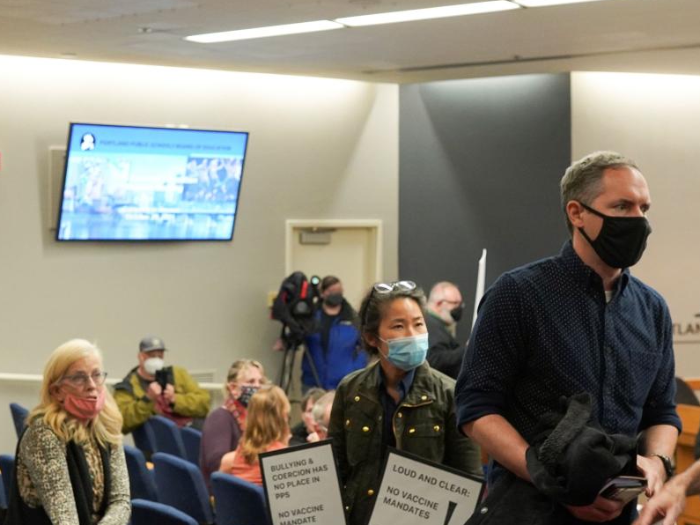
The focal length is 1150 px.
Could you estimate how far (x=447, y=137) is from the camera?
12.2 metres

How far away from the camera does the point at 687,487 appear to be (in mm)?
2808

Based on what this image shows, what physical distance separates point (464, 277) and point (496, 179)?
3.53ft

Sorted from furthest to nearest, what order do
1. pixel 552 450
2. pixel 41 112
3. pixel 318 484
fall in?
pixel 41 112
pixel 318 484
pixel 552 450

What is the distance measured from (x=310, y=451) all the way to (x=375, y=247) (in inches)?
351

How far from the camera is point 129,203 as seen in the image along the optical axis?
10.8 m

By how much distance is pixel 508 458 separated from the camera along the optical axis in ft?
9.13

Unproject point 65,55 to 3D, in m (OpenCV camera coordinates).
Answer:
(-2.54, -1.85, 10.14)

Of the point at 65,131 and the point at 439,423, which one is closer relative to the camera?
the point at 439,423

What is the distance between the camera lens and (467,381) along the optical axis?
2949 millimetres

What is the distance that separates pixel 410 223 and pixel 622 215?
9557 millimetres

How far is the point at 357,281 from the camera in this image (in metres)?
12.7

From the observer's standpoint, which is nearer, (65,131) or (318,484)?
(318,484)

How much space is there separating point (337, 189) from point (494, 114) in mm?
1860

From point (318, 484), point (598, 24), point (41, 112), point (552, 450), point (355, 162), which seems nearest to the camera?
point (552, 450)

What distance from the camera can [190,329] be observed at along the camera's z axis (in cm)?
1137

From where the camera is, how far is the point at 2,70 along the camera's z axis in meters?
10.2

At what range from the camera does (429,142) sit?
486 inches

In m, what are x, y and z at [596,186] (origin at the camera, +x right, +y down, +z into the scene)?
(0.62, -0.19, 3.01)

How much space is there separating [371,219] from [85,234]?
3.35 meters

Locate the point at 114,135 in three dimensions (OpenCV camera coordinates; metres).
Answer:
(-2.20, -1.19, 10.62)

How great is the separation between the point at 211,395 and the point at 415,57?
3876 mm

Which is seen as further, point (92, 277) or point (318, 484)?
point (92, 277)
